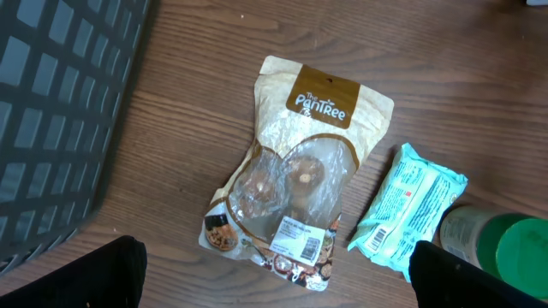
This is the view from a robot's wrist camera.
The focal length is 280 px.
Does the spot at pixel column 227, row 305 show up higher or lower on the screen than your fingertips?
Lower.
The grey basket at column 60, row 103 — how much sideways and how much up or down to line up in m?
0.153 metres left and 0.019 metres up.
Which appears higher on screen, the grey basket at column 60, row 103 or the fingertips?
The grey basket at column 60, row 103.
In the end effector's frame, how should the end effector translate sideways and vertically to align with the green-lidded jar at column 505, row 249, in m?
0.188 metres right and 0.096 metres down.
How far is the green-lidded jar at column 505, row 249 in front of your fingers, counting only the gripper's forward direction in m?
0.097 metres.
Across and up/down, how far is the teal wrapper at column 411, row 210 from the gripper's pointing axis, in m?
0.141 metres right and 0.105 metres down.
